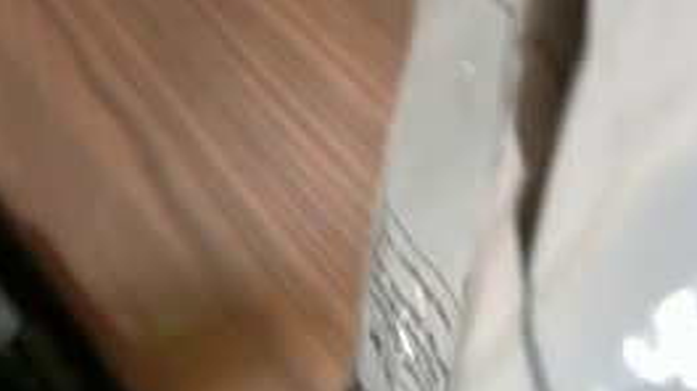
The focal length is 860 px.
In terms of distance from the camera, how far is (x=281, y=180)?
356mm

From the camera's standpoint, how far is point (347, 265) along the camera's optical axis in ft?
1.092

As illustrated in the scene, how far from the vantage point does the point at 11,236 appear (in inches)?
20.42

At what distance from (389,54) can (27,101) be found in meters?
0.266

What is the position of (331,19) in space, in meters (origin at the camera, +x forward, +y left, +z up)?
(0.325, 0.005, 0.066)

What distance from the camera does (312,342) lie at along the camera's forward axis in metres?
0.352

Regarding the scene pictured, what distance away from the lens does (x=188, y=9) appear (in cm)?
38.8

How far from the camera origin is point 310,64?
33.6cm

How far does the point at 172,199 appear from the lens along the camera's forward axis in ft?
1.344

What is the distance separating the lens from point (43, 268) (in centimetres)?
50.0

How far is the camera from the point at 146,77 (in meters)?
0.416

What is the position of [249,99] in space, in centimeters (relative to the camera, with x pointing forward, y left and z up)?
(36.5, 3.8, 4.0)

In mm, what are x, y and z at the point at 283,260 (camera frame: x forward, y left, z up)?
(359, 23, -25)
